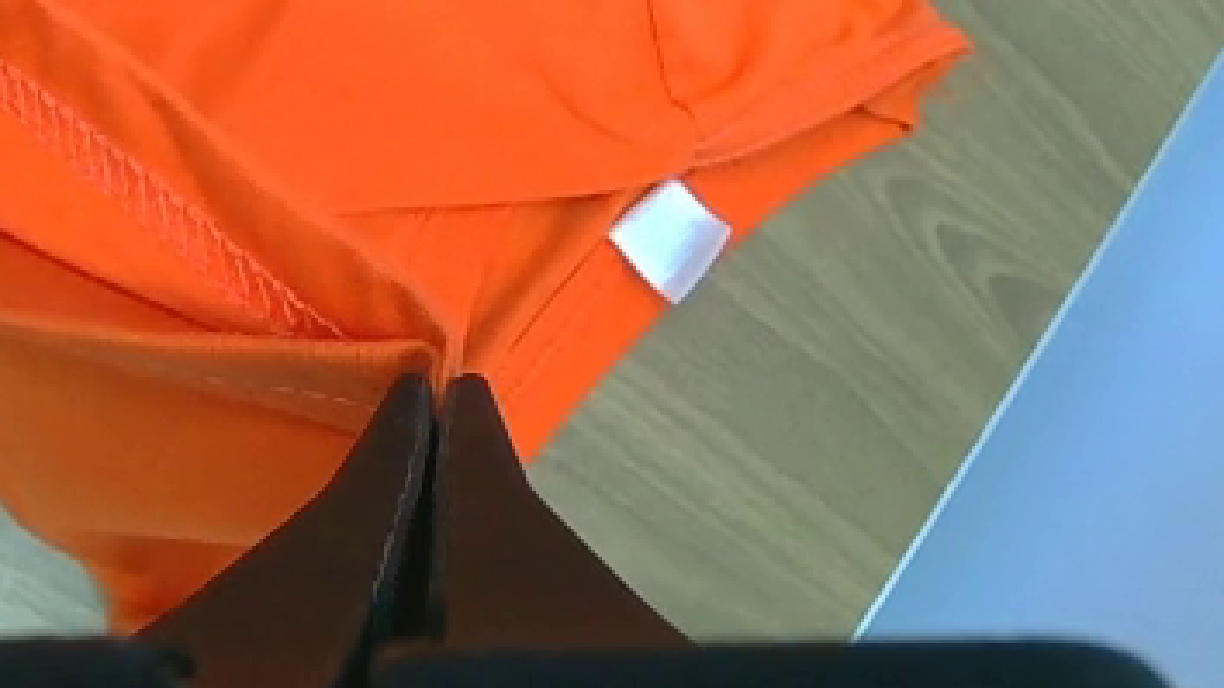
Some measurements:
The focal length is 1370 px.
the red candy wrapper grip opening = red candy wrapper not found
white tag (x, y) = column 675, row 240
